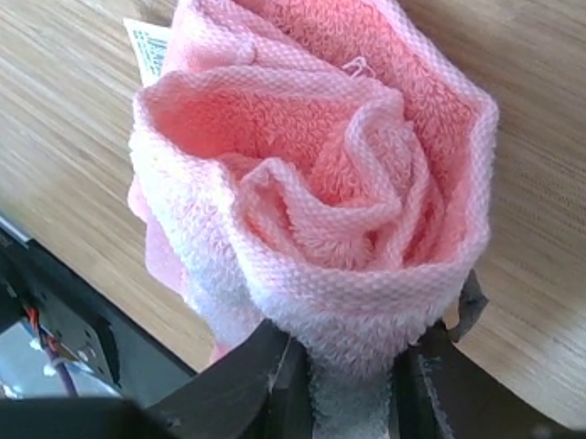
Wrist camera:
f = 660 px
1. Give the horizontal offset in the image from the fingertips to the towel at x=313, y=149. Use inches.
left by 0.3
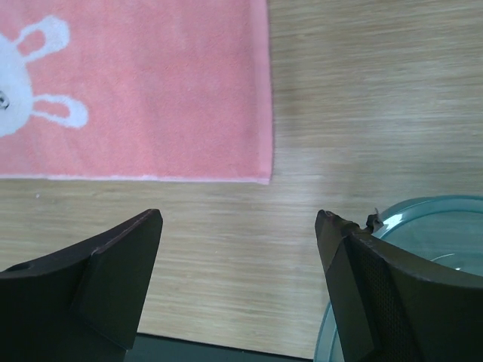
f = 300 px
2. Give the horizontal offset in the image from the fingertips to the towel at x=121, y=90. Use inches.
left by 4.9
